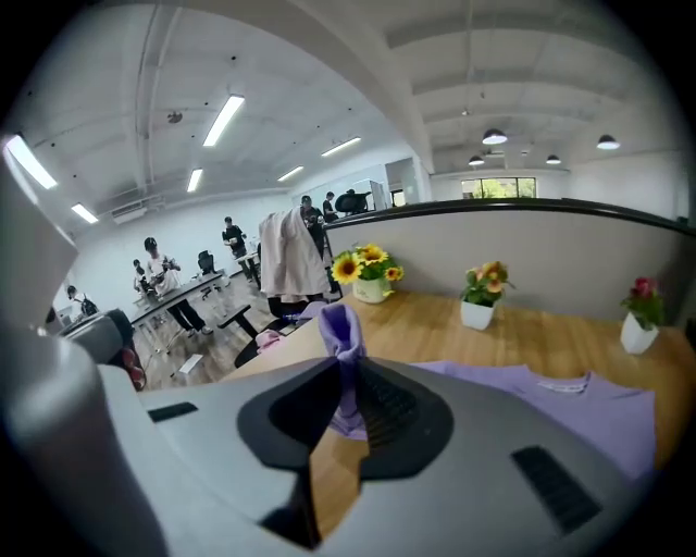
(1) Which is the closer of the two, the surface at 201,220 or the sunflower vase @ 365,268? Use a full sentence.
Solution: Looking at the surface at 201,220 and the sunflower vase @ 365,268, what sits nearer the lens is the sunflower vase @ 365,268.
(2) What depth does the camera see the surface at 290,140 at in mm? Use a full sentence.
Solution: Along the camera's viewing axis, the surface at 290,140 is 3537mm out.
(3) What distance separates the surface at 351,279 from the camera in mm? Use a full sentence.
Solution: The camera's distance to the surface at 351,279 comes out to 462mm.
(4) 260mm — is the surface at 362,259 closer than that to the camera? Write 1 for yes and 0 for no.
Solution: 0
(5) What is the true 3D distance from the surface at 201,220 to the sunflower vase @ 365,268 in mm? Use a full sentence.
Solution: Measured point to point, the surface at 201,220 and the sunflower vase @ 365,268 are 5413mm apart.
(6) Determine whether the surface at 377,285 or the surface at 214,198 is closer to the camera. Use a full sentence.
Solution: Depth-wise, of the surface at 377,285 and the surface at 214,198, the nearer is the surface at 377,285.
